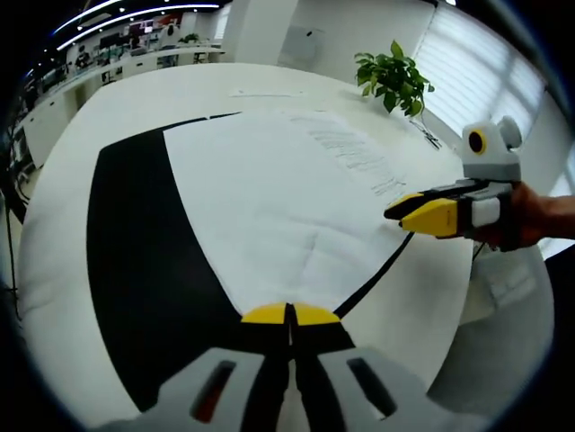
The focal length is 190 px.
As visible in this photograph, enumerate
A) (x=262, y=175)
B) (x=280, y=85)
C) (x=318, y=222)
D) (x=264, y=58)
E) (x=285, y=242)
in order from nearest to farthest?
(x=285, y=242), (x=318, y=222), (x=262, y=175), (x=280, y=85), (x=264, y=58)

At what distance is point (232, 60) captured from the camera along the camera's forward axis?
1.88 meters

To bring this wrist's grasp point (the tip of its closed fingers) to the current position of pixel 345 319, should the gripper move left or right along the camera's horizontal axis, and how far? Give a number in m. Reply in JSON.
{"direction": "right", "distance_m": 0.040}

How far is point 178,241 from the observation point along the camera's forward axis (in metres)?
0.13

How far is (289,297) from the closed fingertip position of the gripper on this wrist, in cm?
1.1

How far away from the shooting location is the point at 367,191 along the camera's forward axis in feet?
0.73

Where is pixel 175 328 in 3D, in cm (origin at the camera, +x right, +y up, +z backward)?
(-7.5, -7.4, -9.2)

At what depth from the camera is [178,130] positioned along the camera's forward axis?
218 millimetres

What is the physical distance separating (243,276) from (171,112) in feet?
1.04

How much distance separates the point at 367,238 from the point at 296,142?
0.16 meters

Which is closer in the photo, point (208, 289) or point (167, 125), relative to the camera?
point (208, 289)

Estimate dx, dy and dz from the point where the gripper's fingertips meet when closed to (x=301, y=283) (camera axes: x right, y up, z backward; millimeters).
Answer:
(5, 8, -19)

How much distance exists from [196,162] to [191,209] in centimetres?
6.7

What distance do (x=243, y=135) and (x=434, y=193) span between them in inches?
9.68

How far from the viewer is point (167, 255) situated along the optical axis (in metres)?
0.12

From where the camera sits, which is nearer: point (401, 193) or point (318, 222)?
point (318, 222)

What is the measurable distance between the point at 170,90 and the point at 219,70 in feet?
1.06

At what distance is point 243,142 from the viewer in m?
0.23

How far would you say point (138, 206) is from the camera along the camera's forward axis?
13.6 cm

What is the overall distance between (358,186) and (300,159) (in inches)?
3.12

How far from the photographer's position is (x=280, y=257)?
0.14m

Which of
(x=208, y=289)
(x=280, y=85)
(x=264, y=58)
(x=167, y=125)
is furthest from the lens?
(x=264, y=58)

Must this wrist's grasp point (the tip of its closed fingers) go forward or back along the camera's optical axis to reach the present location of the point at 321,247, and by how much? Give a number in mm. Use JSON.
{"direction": "forward", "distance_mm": 42}

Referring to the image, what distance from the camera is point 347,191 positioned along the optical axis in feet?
0.70

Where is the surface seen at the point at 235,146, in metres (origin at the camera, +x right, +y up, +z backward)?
(-0.067, 0.087, -0.218)

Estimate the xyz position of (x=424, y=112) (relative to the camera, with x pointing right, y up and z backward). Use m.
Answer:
(1.650, 1.259, -1.621)

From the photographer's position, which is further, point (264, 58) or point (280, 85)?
point (264, 58)
